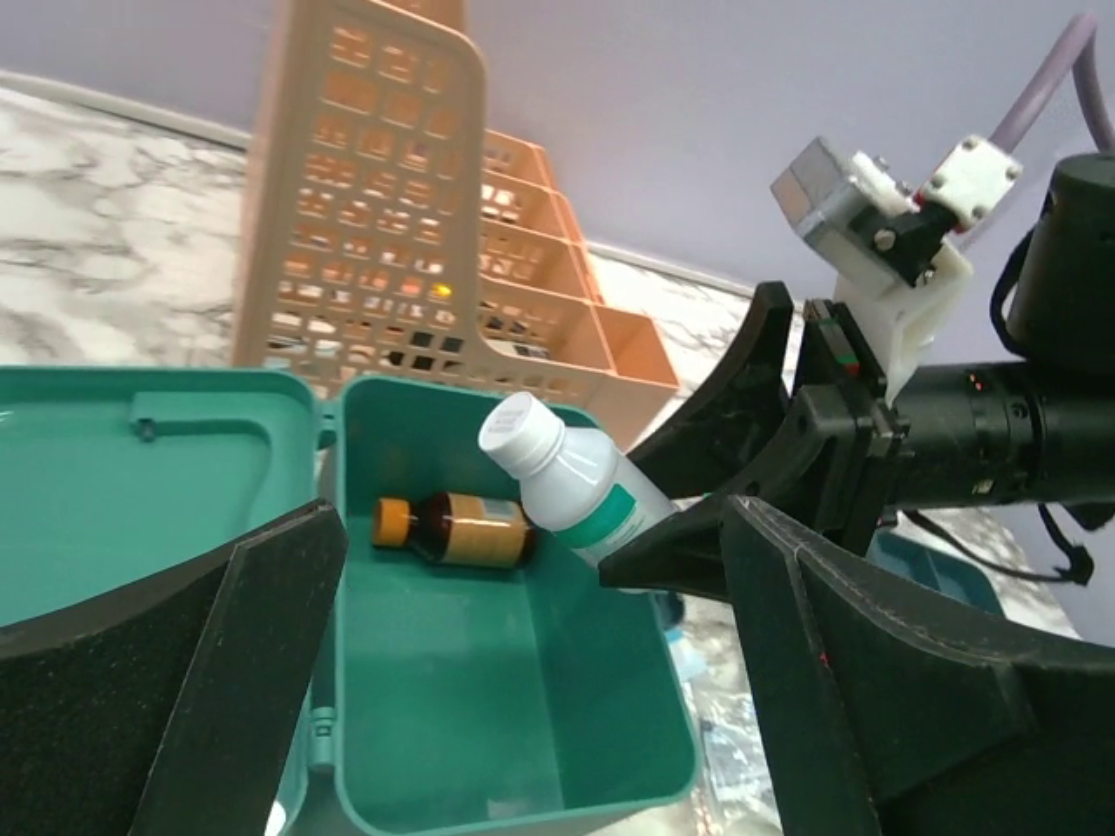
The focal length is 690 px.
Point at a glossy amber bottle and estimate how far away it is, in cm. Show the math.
Pixel: (455, 530)
Edges: (374, 522), (537, 536)
Apparent size = √((537 − 374)² + (536 − 522)²) = 164 px
Real size ≈ 10.2 cm
Distance from the camera = focal length × real size / apparent size = 690 × 10.2 / 164 = 42.9 cm
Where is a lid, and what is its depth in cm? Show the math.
Pixel: (520, 434)
Edges: (495, 462), (545, 406)
Apparent size = √((545 − 495)² + (462 − 406)²) = 75 px
Real size ≈ 2.8 cm
Distance from the camera = focal length × real size / apparent size = 690 × 2.8 / 75 = 25.8 cm
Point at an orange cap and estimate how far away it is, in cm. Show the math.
Pixel: (392, 512)
Edges: (388, 545), (395, 499)
Apparent size = √((395 − 388)² + (545 − 499)²) = 47 px
Real size ≈ 2.8 cm
Distance from the camera = focal length × real size / apparent size = 690 × 2.8 / 47 = 41.1 cm
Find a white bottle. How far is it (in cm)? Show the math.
Pixel: (586, 495)
Edges: (498, 405), (629, 540)
Apparent size = √((629 − 498)² + (540 − 405)²) = 188 px
Real size ≈ 7.4 cm
Distance from the camera = focal length × real size / apparent size = 690 × 7.4 / 188 = 27.2 cm
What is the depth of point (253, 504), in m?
0.307
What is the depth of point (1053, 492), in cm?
24.3
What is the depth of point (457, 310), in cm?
42.4
